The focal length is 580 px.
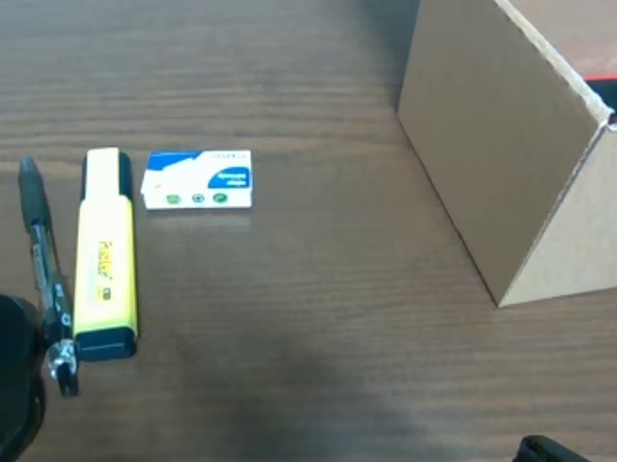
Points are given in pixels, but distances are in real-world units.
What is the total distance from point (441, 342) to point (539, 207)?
0.065m

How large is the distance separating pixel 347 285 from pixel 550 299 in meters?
0.087

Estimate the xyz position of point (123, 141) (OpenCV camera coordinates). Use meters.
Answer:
(-0.103, -0.050, 0.314)

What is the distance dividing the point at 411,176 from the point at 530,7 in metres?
0.105

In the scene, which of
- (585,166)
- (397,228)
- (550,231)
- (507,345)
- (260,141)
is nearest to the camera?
(585,166)

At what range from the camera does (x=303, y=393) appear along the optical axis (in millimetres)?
224

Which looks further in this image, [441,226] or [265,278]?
[441,226]

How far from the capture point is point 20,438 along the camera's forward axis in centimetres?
19.5

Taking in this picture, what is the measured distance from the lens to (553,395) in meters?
0.232

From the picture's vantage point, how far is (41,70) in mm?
354

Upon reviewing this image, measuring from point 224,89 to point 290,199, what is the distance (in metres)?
0.099

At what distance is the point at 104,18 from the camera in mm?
397

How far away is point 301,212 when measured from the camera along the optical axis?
11.27 inches

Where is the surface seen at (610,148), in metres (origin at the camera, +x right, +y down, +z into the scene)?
(0.092, -0.025, 0.192)

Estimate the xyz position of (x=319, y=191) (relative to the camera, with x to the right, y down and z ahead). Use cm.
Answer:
(0.4, -2.0, 29.7)

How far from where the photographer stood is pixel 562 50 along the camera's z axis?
0.338m

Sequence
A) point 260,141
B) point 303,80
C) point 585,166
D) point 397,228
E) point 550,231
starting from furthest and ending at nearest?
point 303,80, point 260,141, point 397,228, point 550,231, point 585,166

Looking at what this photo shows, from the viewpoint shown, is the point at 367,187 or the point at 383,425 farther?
the point at 367,187

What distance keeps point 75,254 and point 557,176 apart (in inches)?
7.94

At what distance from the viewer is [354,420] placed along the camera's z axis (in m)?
0.219

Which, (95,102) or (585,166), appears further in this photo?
(95,102)

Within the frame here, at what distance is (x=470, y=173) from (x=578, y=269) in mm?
60

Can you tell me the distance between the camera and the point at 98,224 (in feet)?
0.833
